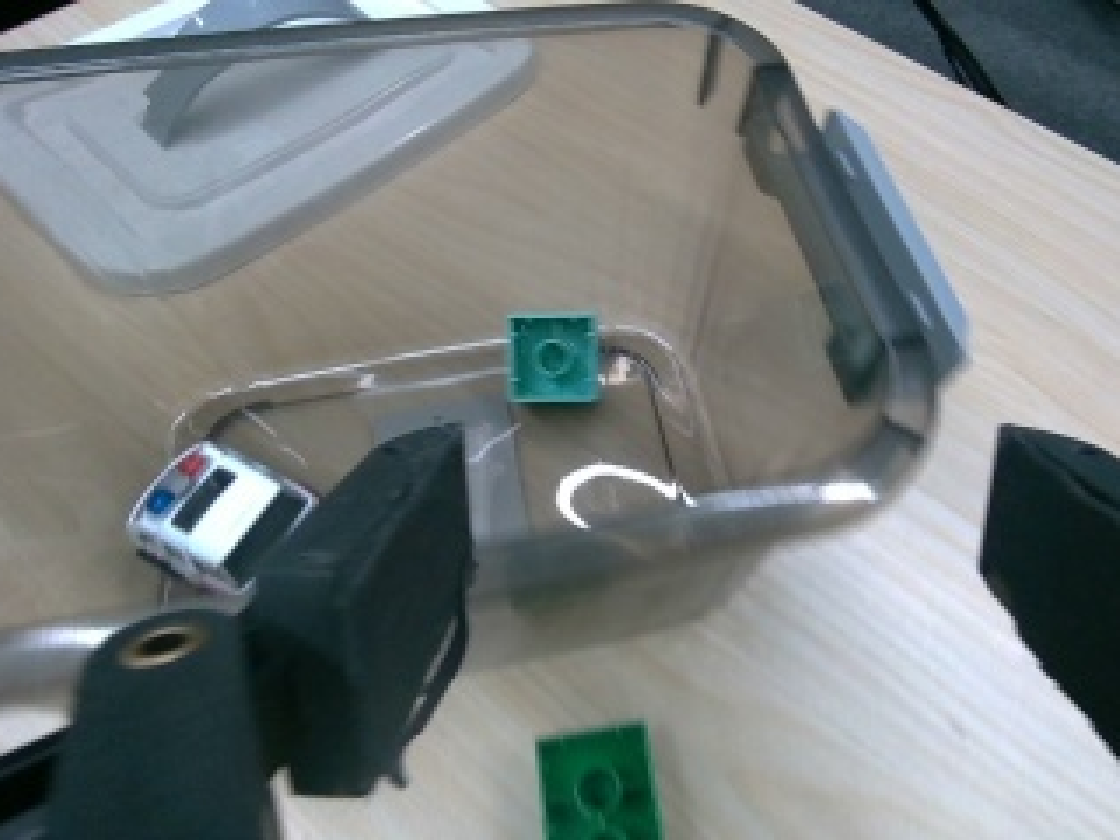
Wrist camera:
Q: Estimate depth: the car @ x=215, y=505. I need it in cm. Just the number.
A: 22.3
Q: How wide should I open the fingers to get around the green brick @ x=554, y=362 in cm? Just the number.
A: 3.3
Q: Give the depth of the green brick @ x=554, y=362 relative to the camera. I need it in cm. Just the number.
A: 27.9
